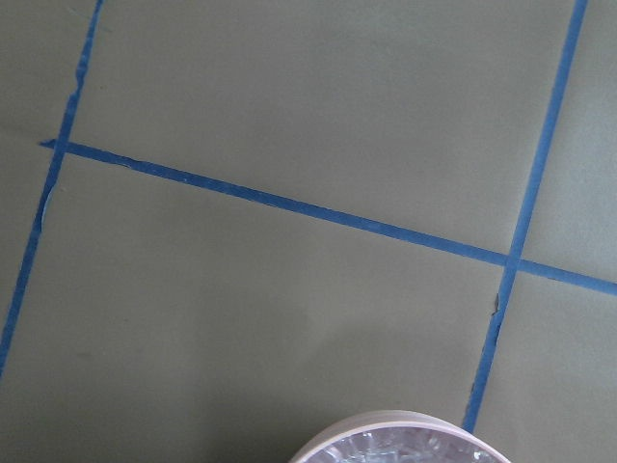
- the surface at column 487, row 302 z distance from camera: 38.0 centimeters
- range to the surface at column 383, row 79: 38.4 centimeters
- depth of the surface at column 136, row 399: 38.6 centimeters
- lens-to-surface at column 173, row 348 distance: 38.6 centimeters
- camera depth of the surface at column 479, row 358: 37.9 centimeters
